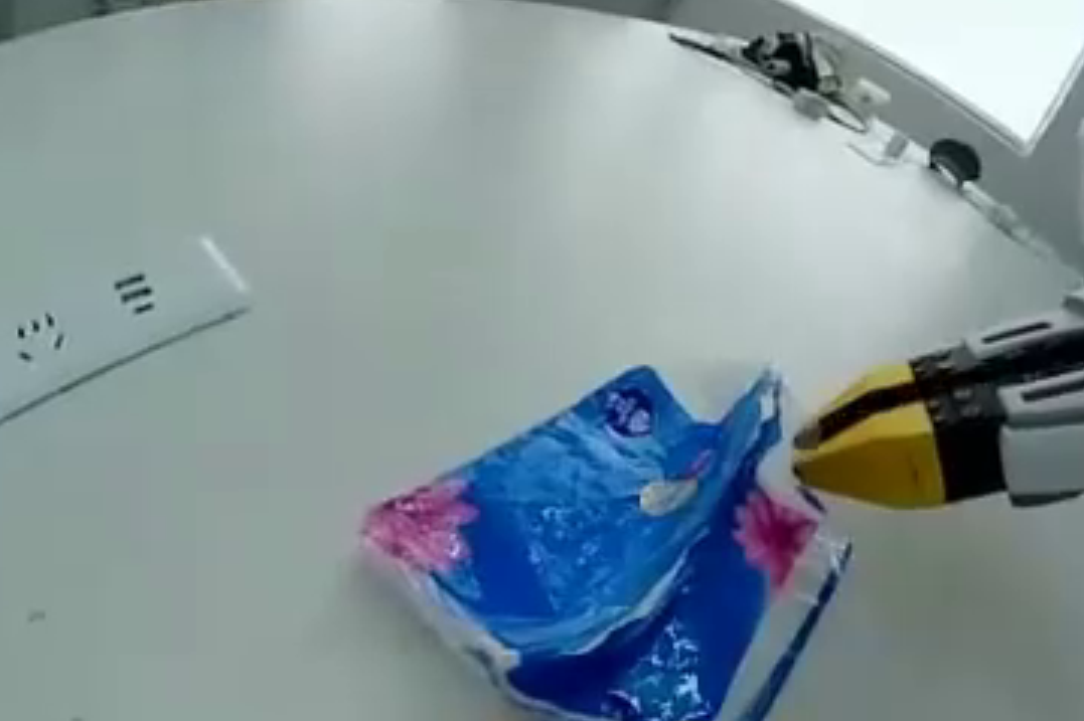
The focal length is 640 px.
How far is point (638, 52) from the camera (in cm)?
75.2
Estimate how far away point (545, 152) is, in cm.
37.4
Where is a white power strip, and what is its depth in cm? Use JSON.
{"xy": [98, 324], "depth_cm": 17.1}
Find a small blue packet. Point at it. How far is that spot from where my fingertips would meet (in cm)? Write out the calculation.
Where the fingertips would meet: pixel (583, 700), depth ≈ 12.4 cm
Small blue packet: pixel (632, 565), depth ≈ 15.6 cm
Forward = object depth - fingertip depth = 15.6 - 12.4 = 3.2 cm
Right of the fingertips ≈ 1.2 cm
Down from the fingertips ≈ -2.3 cm
Straight-line distance = √(forward² + right² + down²) = √(3.2² + 1.2² + (-2.3)²) = 4.1 cm
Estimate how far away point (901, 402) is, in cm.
19.2
